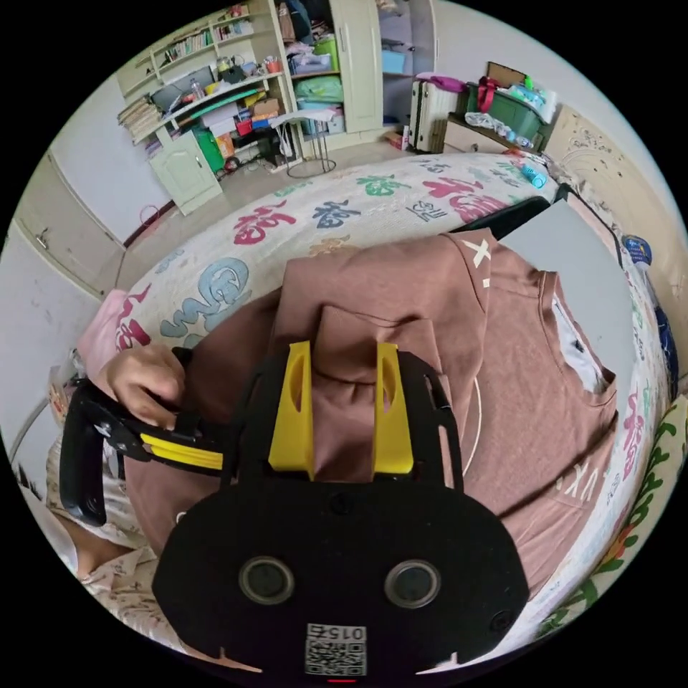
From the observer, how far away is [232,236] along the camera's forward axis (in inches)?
12.72

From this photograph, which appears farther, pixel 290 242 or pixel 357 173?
pixel 357 173

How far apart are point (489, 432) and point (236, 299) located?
34.9 centimetres

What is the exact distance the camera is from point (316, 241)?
0.29m

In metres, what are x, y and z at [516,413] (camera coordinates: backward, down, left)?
(-0.166, 0.072, -0.189)

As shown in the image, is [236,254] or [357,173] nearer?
[236,254]

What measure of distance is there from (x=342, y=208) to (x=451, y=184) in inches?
12.66

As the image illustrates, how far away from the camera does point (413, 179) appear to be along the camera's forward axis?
0.38 m

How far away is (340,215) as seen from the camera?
0.32 m

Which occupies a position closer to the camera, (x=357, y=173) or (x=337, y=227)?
(x=337, y=227)

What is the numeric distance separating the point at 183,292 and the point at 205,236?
15.1 centimetres

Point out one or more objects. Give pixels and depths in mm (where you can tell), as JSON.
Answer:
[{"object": "shirt", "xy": [529, 387]}, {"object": "patterned bedsheet", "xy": [345, 208], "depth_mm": 327}]

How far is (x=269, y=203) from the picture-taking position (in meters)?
0.36

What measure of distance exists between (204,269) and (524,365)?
512mm

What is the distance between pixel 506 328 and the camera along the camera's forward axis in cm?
20.1

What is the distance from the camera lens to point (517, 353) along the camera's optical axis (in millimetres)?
190

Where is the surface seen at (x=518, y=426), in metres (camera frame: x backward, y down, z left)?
(-0.161, 0.085, -0.191)

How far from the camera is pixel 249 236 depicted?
0.32 m
